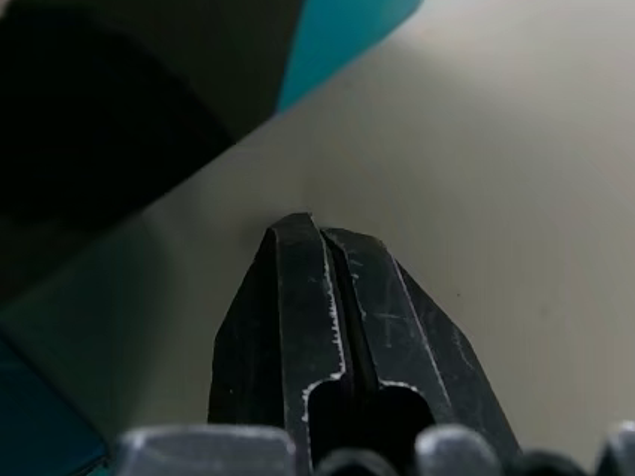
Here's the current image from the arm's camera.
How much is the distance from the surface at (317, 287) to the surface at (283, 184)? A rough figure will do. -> Roughly 3cm.
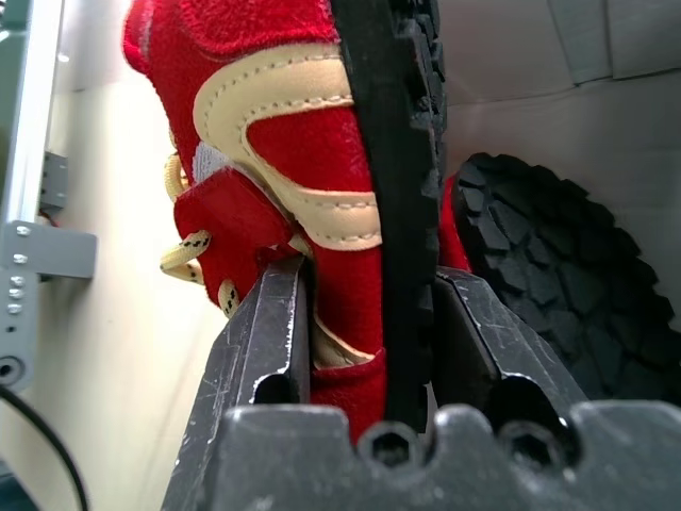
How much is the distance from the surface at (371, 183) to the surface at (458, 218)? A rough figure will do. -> Roughly 6cm.
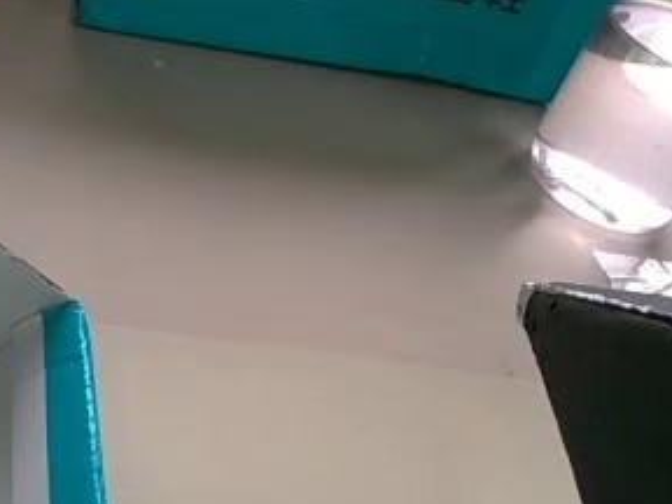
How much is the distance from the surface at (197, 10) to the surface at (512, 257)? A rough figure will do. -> Roughly 14cm.
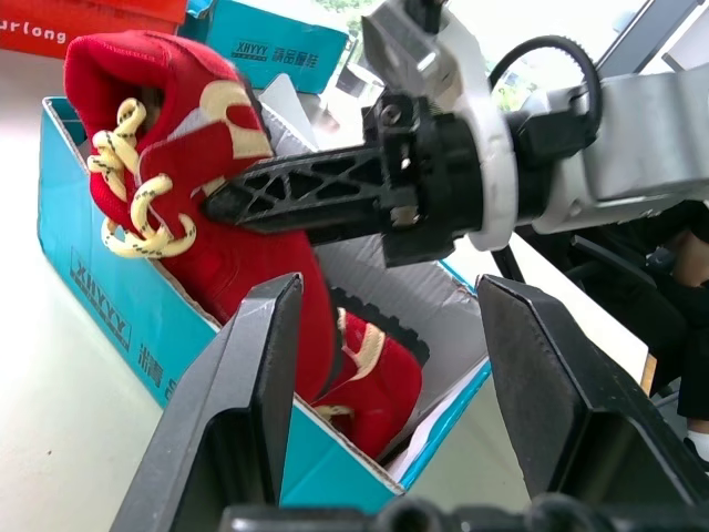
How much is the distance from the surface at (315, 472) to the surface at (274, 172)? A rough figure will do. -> Roughly 10cm.
